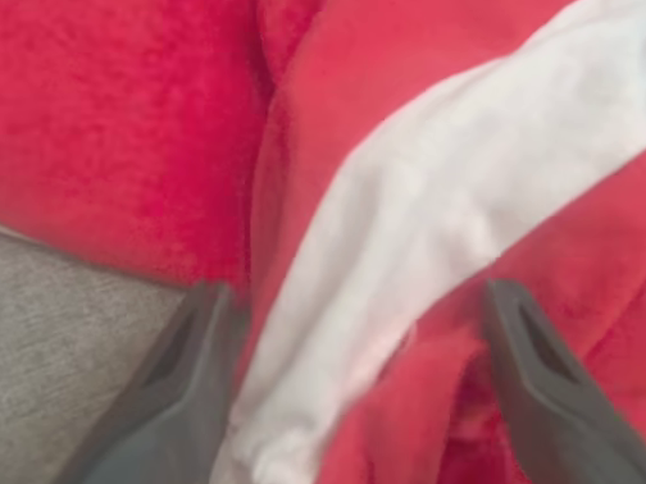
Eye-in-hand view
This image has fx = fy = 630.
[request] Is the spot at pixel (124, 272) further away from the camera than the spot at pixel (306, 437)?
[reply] Yep
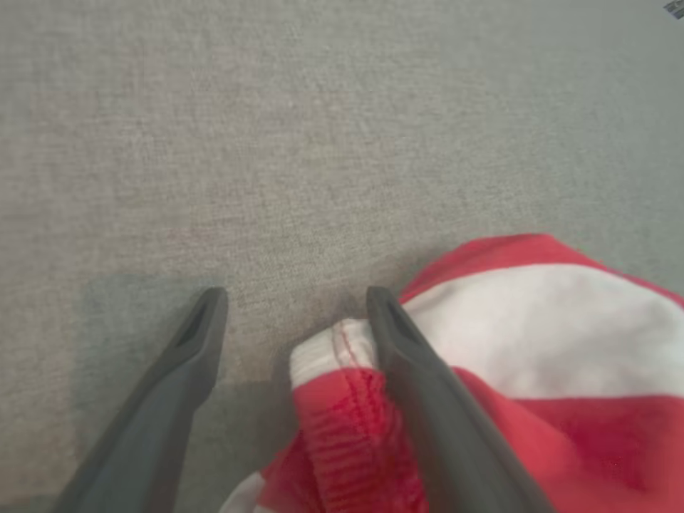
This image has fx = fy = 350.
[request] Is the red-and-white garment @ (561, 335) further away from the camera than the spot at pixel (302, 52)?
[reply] Nope
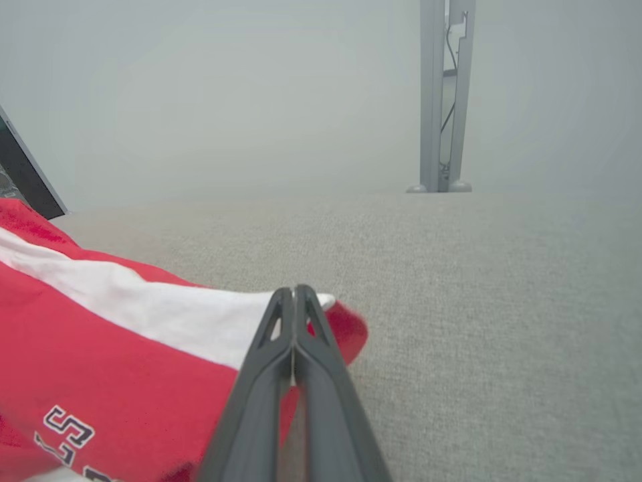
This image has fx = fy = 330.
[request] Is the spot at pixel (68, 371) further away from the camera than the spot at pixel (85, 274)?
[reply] Nope
